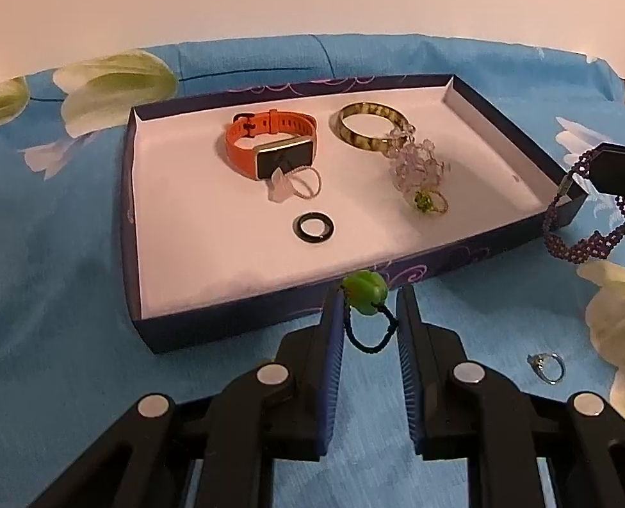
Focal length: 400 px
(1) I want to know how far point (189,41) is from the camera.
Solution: Around 31.7cm
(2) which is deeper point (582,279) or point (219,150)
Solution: Point (219,150)
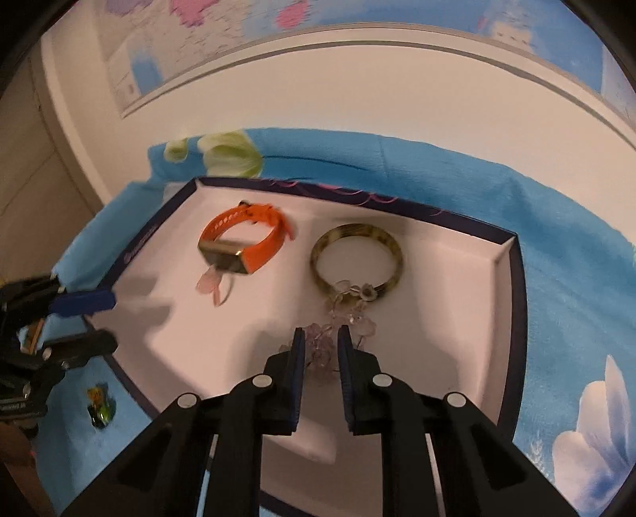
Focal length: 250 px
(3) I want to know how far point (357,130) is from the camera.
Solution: Around 20.3cm
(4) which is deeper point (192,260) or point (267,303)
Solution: Point (192,260)
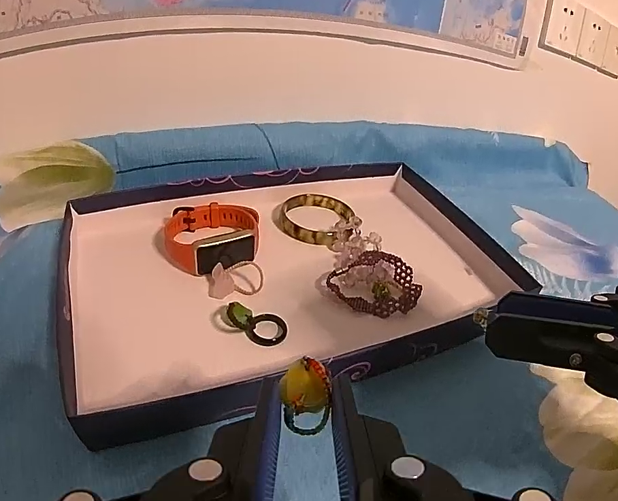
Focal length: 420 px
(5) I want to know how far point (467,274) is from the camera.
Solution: Around 31.1cm
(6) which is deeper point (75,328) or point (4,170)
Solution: Point (4,170)
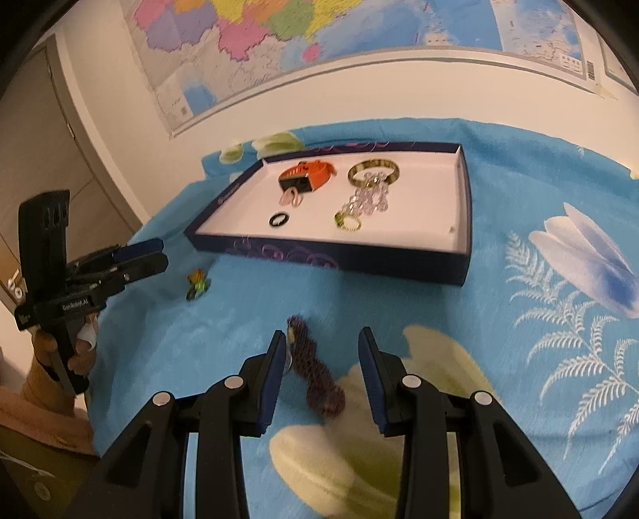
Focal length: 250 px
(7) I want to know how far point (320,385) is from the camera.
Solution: Around 13.3cm
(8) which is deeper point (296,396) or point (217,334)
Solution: Point (217,334)
